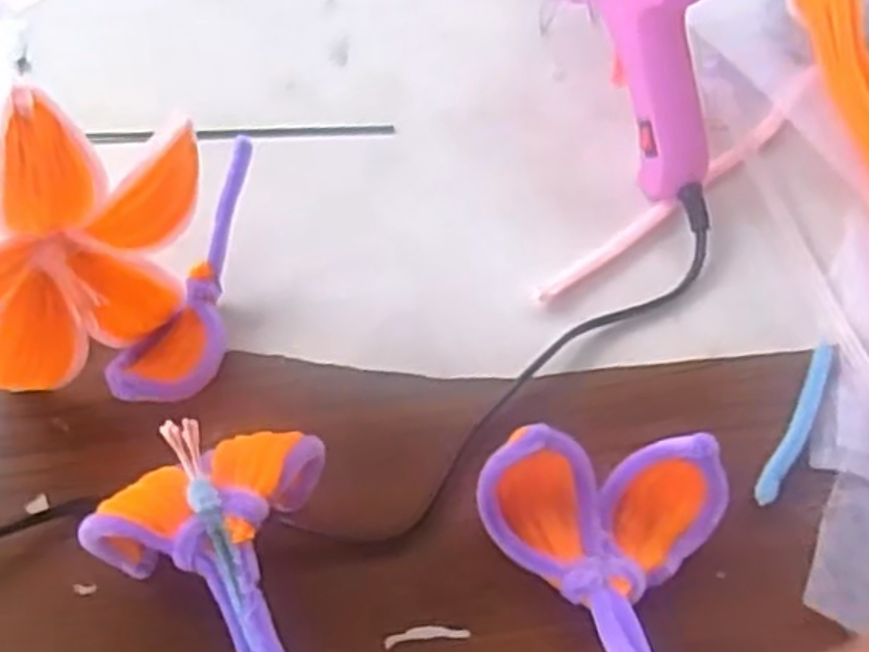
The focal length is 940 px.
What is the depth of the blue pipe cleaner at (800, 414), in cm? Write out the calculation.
Opposite edges: (832, 345), (762, 506)
Physical span ≈ 6.7 cm
Apparent span = sqrt((832 - 762)^2 + (506 - 345)^2) = 176 px
Depth = focal length * physical span / apparent span = 940 * 6.7 / 176 = 35.8 cm
